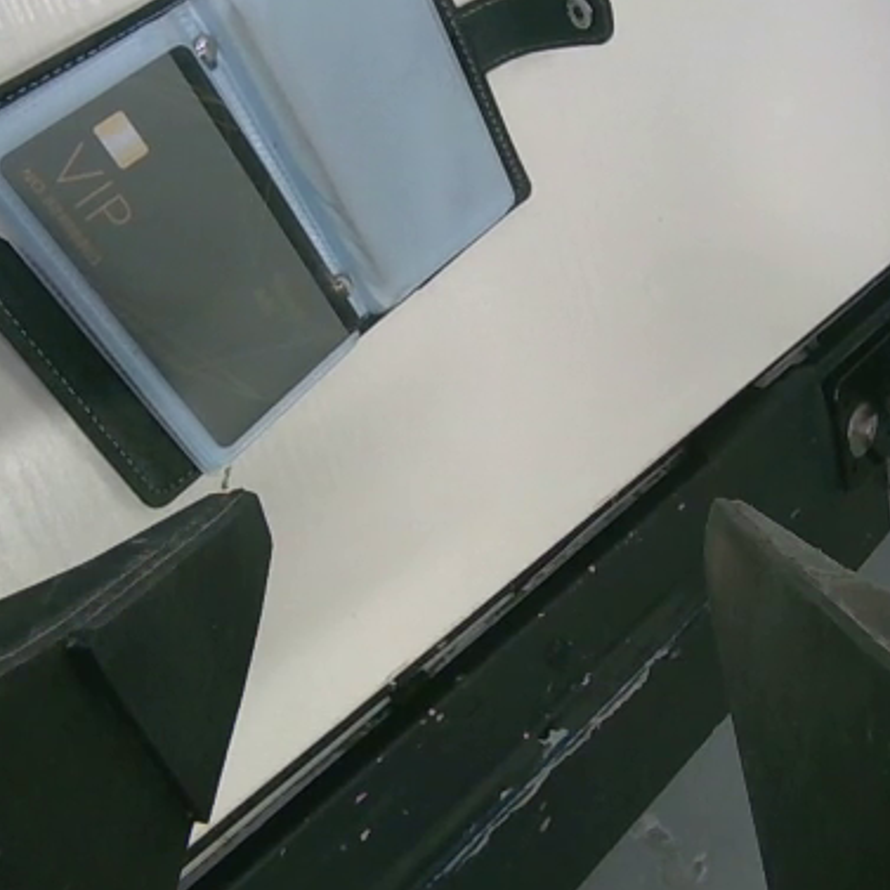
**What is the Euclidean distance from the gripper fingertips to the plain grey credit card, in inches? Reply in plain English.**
It's 5.0 inches.

